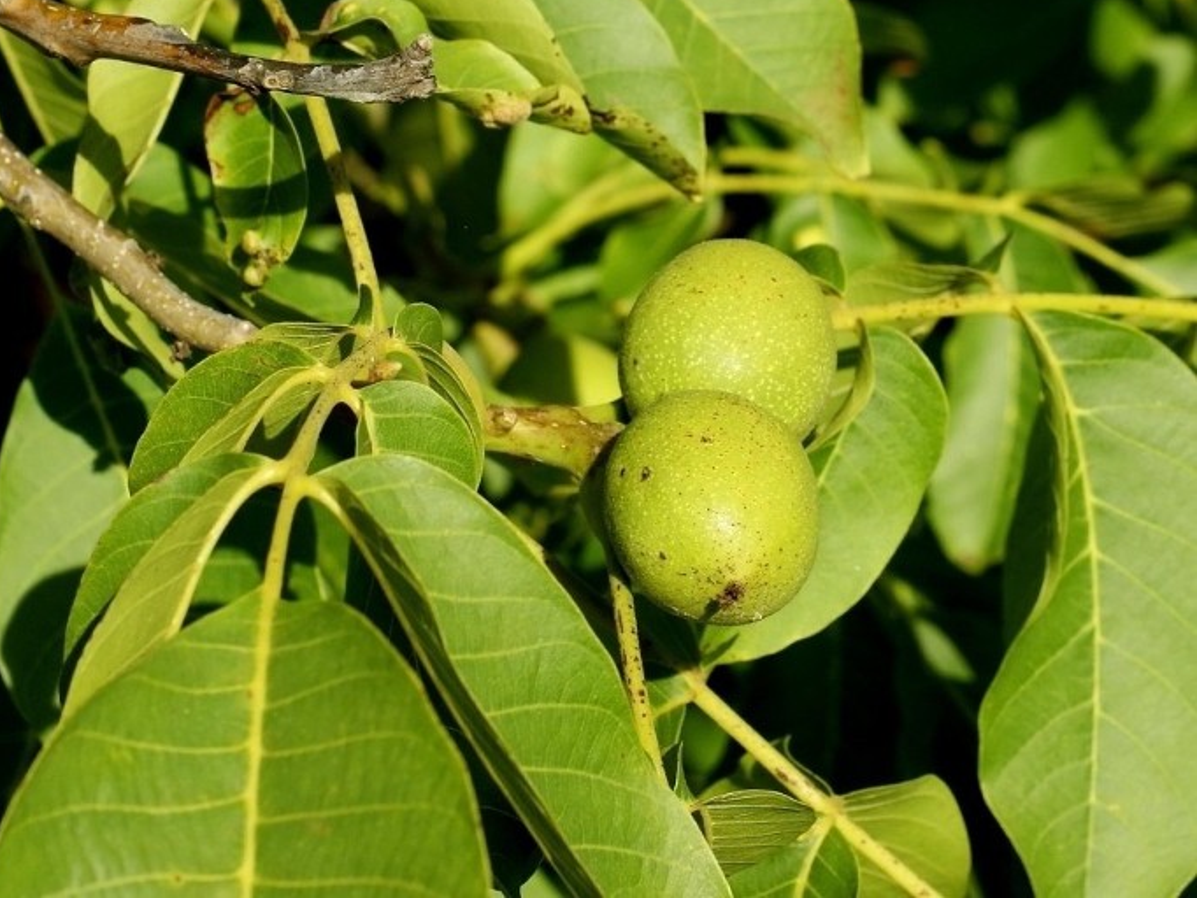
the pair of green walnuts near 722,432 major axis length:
7.2 cm
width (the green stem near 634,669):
0.4 cm
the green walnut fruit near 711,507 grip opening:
4.5 cm
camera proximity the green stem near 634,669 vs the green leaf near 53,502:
The green stem
